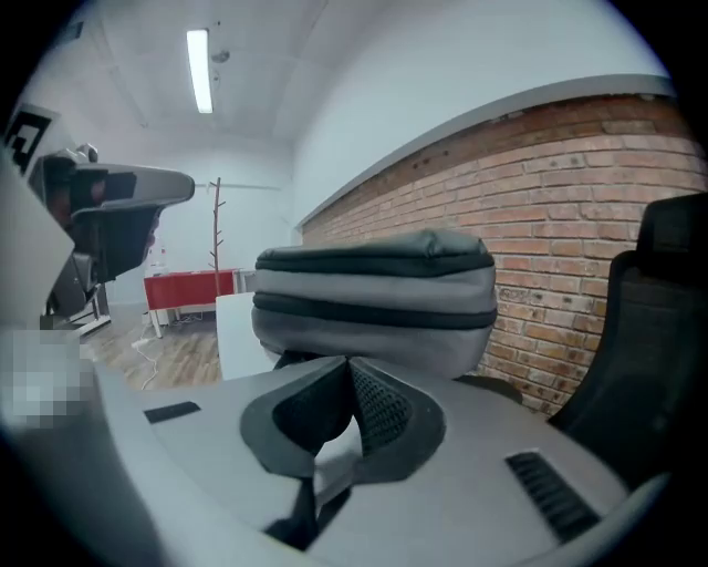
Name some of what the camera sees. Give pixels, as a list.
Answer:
- backpack [376,294]

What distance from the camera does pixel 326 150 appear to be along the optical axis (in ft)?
4.72

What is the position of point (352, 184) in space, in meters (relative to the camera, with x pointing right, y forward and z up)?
(0.015, 1.209, 0.734)

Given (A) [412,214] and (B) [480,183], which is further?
(A) [412,214]

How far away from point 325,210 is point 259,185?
1581 millimetres

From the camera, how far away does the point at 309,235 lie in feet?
8.08

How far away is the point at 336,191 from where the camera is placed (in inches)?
52.47

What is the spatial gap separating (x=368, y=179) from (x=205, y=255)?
8.793 ft

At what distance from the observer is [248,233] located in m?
2.49

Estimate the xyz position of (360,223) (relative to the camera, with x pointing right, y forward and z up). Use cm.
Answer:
(7.9, 132.9, 45.2)

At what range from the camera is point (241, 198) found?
234.4 cm

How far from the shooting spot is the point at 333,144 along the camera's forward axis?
1320 millimetres

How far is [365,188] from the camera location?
1.22m

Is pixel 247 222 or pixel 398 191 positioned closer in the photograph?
pixel 398 191

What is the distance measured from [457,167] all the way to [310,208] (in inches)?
65.71

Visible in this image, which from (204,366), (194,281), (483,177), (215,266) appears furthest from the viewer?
(194,281)

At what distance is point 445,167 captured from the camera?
66.9cm

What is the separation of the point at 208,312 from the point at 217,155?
266.2 centimetres
